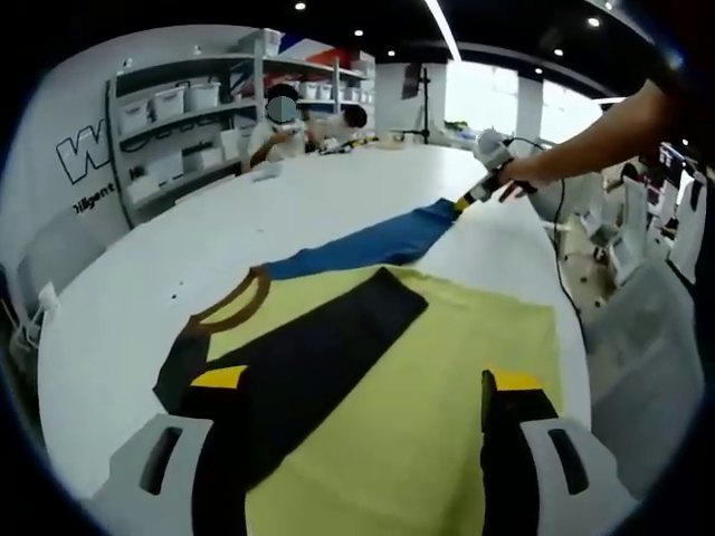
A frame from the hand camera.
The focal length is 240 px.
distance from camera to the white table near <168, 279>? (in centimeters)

approximately 33 cm

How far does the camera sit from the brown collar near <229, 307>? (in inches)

approximately 11 in

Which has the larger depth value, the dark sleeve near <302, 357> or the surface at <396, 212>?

the surface at <396, 212>

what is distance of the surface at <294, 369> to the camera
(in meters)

approximately 0.21 m

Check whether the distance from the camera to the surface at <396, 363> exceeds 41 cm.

no

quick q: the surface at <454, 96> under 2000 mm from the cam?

no

